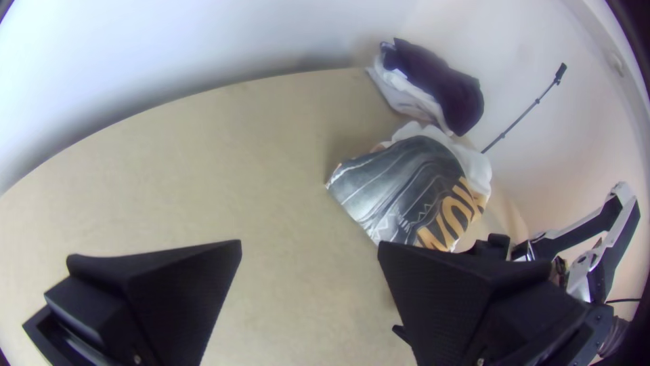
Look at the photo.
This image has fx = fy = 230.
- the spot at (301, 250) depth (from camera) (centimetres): 25.3
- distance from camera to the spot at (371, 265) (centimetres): 27.2
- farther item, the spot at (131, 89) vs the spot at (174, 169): spot at (131, 89)
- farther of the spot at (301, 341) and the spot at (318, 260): spot at (318, 260)
